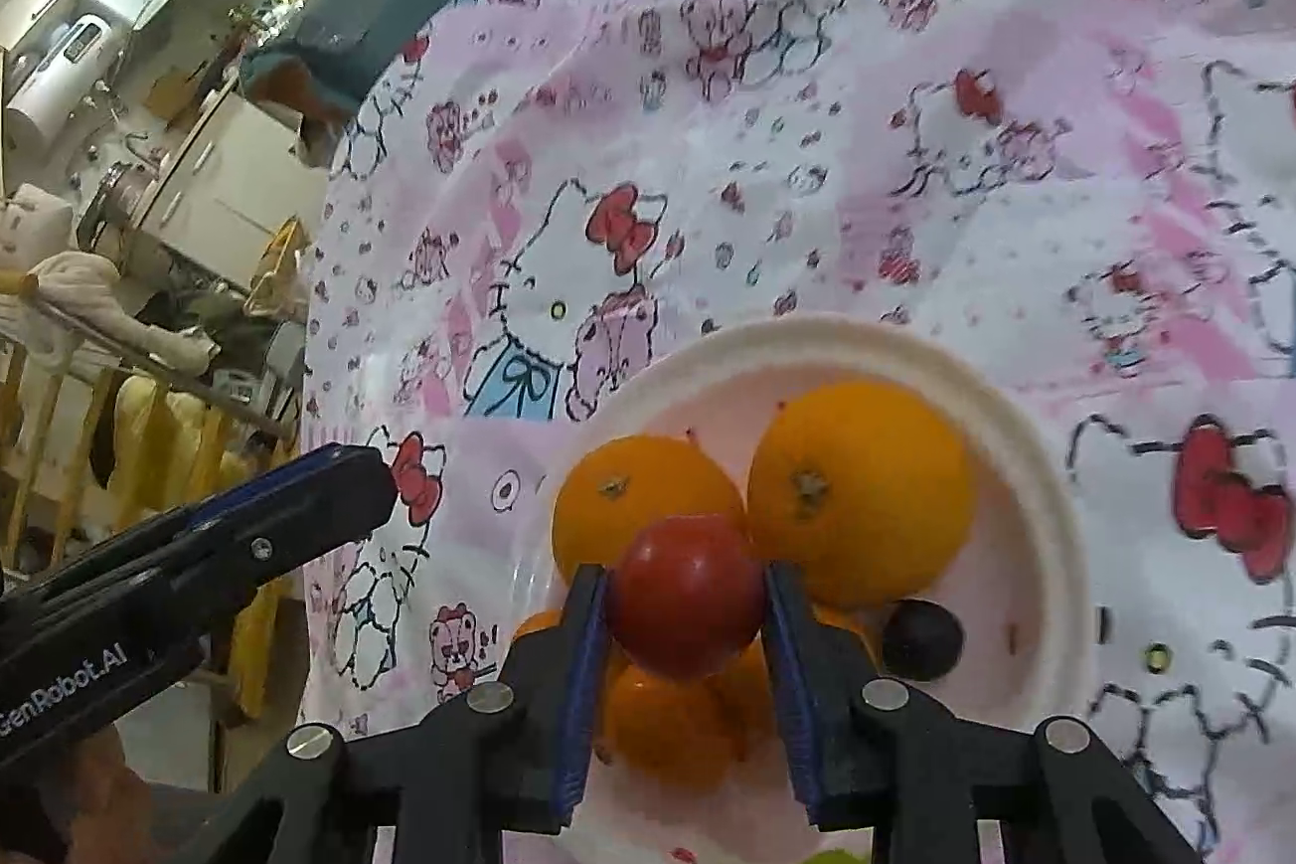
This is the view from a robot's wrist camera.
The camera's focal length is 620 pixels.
width of the red tomato-like fruit (cm) ... 3.0
the white plate distance from lens (cm) ... 14.5
